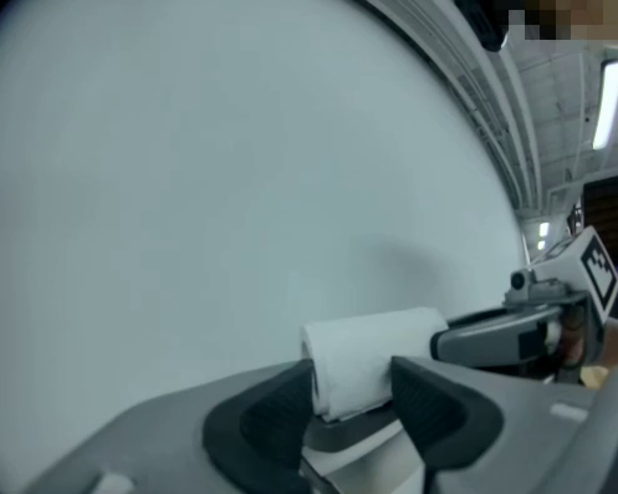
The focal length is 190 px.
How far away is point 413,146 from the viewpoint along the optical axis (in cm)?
34.1

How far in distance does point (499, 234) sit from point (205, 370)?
1227mm

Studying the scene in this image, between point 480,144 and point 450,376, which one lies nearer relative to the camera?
point 450,376

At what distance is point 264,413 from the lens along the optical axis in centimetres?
6.5

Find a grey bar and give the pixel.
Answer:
[347,432]

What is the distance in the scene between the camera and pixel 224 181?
6.12 inches

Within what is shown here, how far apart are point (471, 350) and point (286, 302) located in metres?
0.147

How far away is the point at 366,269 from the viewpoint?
20.7 cm

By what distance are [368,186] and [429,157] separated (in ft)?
0.926

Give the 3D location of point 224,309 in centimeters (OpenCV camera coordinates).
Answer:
(-6.5, 4.5, 13.4)

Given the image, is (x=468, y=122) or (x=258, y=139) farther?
(x=468, y=122)

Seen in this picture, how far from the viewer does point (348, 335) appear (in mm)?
109

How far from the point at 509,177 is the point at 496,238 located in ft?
7.331

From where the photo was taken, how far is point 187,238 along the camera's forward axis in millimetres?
134

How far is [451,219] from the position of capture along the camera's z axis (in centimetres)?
36.7

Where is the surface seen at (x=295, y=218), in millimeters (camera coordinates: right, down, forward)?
(-13, -27, 179)

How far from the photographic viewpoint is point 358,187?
0.229m

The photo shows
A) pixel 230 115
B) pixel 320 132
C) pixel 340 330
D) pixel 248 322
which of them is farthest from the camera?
pixel 320 132
